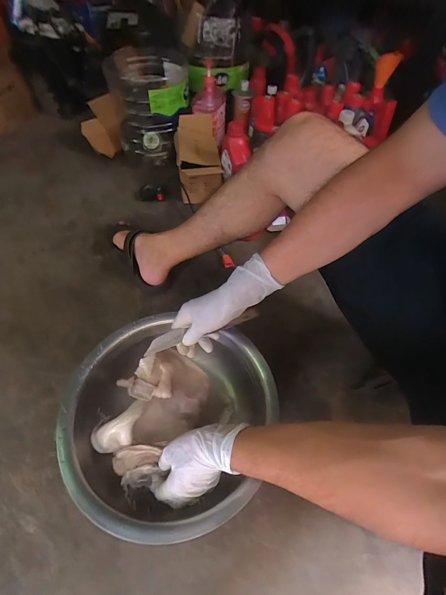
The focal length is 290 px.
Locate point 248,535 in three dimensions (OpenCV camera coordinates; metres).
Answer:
(0.039, 0.365, 0.448)

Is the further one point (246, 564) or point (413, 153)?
point (246, 564)

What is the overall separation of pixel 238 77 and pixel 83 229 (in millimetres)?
855

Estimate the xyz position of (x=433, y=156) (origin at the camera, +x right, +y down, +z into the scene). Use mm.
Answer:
(210, -140, 291)

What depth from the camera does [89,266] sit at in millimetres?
794

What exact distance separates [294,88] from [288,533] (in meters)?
1.384

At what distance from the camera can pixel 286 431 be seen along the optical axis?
1.076 ft

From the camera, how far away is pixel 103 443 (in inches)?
18.24

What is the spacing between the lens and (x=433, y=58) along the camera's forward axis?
0.950 m

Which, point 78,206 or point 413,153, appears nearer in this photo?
point 413,153

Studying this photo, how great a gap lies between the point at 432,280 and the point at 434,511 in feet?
1.019

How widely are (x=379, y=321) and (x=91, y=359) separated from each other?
1.553ft

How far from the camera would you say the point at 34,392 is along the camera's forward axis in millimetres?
578

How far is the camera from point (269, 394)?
480mm

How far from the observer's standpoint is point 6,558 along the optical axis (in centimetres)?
43.2

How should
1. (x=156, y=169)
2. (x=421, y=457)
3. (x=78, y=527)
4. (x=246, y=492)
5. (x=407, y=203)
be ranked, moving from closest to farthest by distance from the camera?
1. (x=421, y=457)
2. (x=407, y=203)
3. (x=246, y=492)
4. (x=78, y=527)
5. (x=156, y=169)

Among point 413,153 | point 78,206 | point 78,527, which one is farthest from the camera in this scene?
point 78,206

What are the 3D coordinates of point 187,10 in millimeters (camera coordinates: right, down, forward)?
(-123, -999, 1018)

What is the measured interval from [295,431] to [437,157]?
31.7 cm

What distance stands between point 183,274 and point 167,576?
582mm

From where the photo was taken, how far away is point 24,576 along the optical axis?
423 mm

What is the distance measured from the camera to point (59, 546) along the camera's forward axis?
1.450 ft

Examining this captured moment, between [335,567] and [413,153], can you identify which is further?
[335,567]
